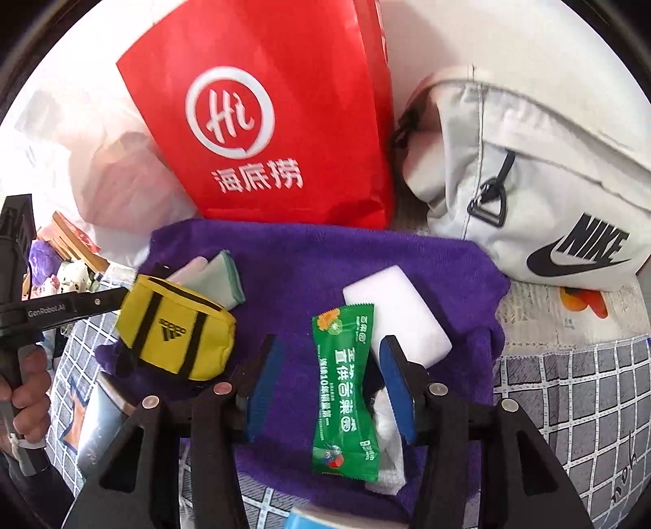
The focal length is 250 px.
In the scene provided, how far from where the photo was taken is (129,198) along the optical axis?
22.0 cm

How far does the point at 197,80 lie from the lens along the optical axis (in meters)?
0.130

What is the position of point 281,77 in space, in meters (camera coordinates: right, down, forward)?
(-0.033, -0.135, 0.128)

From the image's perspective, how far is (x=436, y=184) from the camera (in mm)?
190

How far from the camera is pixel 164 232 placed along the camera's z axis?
0.261m

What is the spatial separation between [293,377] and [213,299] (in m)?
0.113

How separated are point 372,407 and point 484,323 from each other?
3.73 inches

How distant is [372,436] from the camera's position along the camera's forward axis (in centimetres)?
13.0

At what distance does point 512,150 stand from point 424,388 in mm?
171

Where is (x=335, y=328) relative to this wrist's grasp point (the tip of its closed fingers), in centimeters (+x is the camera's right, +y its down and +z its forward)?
(0.2, 0.0, 4.7)

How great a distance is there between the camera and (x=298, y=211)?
23.0 centimetres

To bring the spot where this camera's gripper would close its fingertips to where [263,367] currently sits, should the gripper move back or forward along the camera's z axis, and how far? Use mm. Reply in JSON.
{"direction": "back", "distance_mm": 43}

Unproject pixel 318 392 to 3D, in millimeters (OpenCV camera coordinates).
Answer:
(-9, 87, 175)

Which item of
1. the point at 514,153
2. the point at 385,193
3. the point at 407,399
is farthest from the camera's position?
the point at 385,193

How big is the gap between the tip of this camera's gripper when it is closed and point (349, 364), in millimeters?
38

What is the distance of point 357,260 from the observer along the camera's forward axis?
223mm

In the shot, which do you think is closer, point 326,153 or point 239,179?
point 326,153

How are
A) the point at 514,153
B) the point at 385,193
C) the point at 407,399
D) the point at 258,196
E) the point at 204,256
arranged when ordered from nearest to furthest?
the point at 407,399 < the point at 514,153 < the point at 385,193 < the point at 258,196 < the point at 204,256

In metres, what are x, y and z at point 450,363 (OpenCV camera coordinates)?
(0.085, 0.061, 0.157)

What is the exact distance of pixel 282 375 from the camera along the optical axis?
0.186 m

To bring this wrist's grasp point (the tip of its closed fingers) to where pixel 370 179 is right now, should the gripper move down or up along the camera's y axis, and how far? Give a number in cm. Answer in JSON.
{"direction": "up", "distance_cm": 11.4}

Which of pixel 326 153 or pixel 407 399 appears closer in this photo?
pixel 407 399

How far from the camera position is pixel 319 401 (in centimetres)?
17.0

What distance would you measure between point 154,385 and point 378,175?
10.20 inches

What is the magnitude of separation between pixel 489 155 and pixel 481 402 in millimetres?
174

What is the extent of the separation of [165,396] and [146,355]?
0.038 metres

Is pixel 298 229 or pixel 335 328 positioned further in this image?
pixel 298 229
